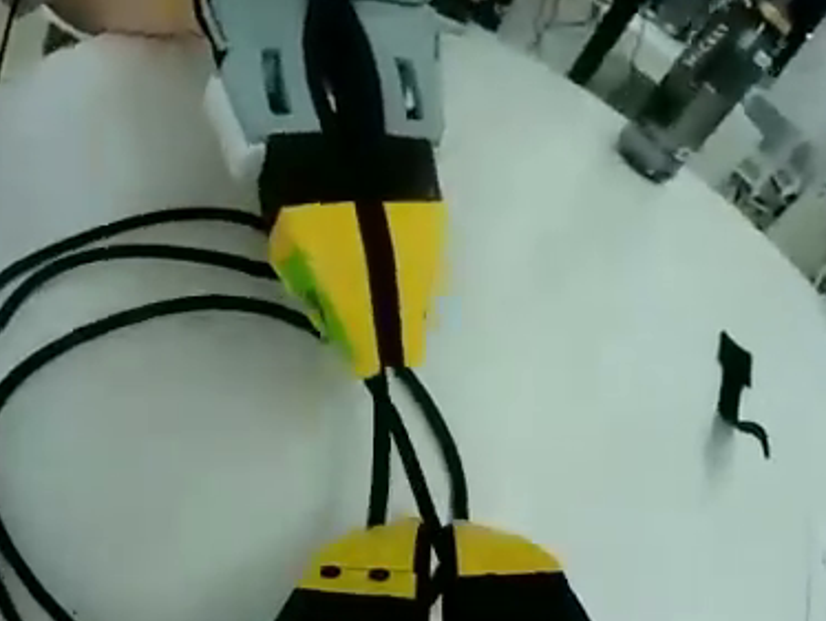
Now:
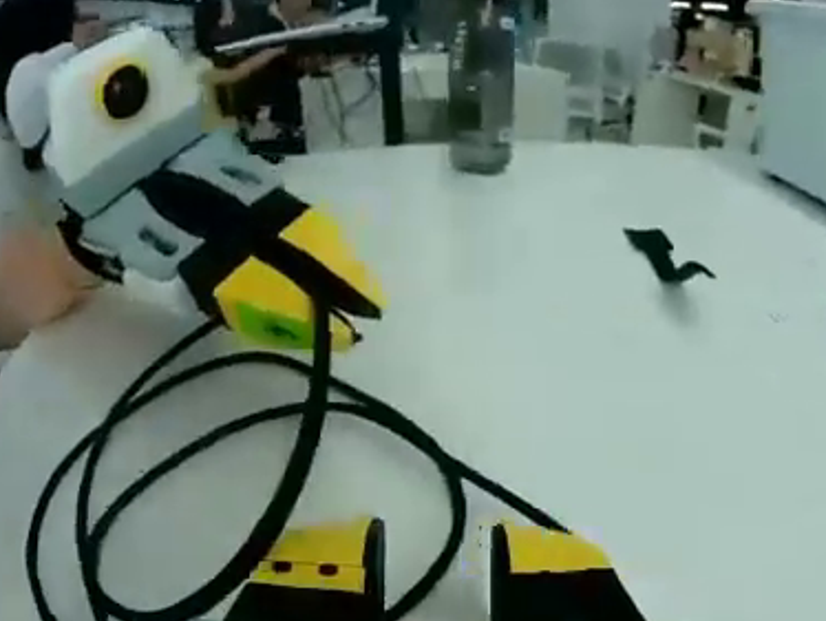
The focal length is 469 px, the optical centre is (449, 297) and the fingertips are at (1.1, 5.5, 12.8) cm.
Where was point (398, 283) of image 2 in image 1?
[489, 228]
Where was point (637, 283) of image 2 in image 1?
[698, 400]
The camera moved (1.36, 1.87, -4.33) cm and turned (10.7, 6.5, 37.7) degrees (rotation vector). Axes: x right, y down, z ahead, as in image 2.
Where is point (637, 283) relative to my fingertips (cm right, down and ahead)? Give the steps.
Same point in image 1: (698, 400)
Lens distortion: too large to triangulate
Depth ≈ 29.9 cm
Right of the camera ≈ 12.7 cm
Down from the camera ≈ -0.9 cm
From the fingertips = (right, down, depth) - fingertips = (12.7, -0.9, 29.9) - (1.1, 5.5, 12.8) = (11.6, -6.4, 17.1) cm
Between the fingers? no
